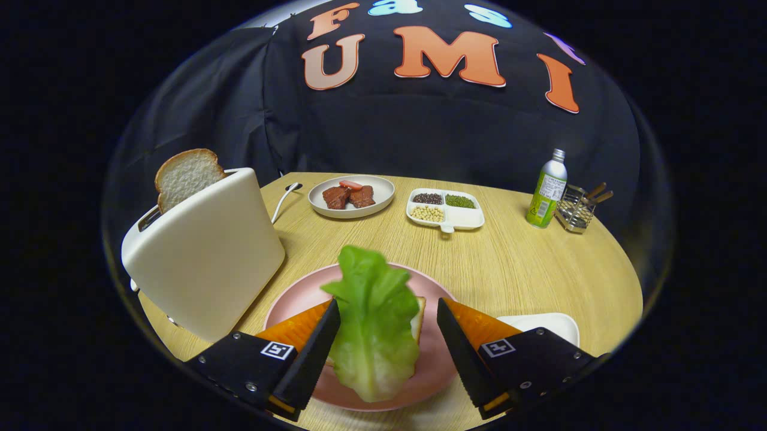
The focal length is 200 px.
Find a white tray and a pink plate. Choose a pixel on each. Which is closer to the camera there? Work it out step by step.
White tray: pixel (464, 219), depth ≈ 38.7 cm
Pink plate: pixel (302, 295), depth ≈ 20.2 cm
Compare the depths: 20.2 < 38.7
Answer: pink plate
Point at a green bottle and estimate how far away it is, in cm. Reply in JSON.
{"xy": [552, 180], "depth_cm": 29.5}
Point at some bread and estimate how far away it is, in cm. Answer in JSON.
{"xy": [416, 324], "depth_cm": 17.1}
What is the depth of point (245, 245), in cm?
18.2
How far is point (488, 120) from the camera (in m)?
0.508
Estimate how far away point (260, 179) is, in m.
0.811
